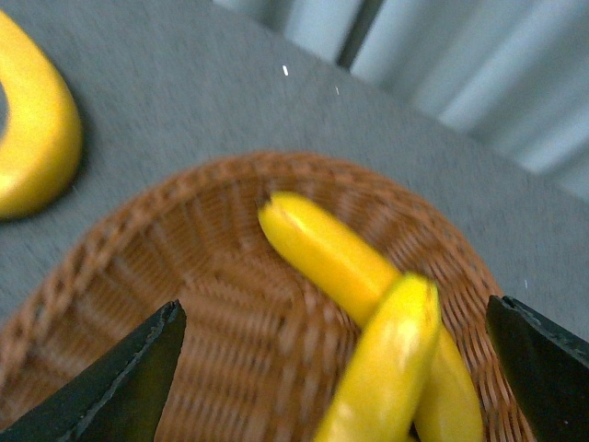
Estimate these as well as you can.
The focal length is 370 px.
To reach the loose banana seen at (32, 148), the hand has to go left.
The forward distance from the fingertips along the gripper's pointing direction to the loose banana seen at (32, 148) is 13.5 centimeters.
